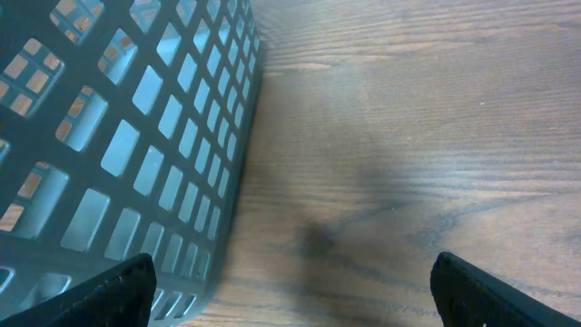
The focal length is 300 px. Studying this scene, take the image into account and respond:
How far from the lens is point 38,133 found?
95mm

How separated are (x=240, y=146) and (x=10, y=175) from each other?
0.202 m

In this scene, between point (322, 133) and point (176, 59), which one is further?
point (322, 133)

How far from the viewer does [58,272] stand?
103mm

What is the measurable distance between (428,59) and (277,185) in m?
0.217

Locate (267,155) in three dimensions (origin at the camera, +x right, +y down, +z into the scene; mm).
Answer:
(-26, -9, 310)

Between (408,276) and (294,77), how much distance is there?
248 millimetres

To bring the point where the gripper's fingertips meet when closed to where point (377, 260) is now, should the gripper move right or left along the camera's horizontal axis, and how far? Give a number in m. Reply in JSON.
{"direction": "right", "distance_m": 0.069}

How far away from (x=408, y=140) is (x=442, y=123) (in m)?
0.038

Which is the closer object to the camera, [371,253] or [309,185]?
[371,253]

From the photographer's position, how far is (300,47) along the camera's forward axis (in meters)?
0.381

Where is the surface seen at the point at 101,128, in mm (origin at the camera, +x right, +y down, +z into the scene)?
(-78, -15, 120)

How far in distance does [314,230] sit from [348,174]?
6.1 cm

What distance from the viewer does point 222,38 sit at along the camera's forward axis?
0.764 ft

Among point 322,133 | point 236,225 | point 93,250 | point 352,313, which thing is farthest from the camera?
point 322,133

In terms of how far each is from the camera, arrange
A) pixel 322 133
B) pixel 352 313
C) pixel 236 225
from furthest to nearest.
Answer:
pixel 322 133 > pixel 236 225 > pixel 352 313

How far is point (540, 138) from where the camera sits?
25.2 cm

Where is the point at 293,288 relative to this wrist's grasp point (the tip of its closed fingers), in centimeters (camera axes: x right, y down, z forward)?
(0.2, 6.8, 14.6)

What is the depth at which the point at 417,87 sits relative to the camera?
309mm

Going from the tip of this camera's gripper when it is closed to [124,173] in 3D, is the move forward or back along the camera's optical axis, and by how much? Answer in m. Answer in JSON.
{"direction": "forward", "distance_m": 0.038}

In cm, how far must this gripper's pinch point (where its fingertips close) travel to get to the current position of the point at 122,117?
10.0

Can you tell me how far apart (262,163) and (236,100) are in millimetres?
72

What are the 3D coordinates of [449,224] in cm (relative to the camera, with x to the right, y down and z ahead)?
(12.7, 4.9, 23.7)

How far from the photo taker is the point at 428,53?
328 millimetres

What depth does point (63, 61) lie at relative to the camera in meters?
0.103

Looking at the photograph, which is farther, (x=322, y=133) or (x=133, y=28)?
(x=322, y=133)

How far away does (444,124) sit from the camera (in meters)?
0.280
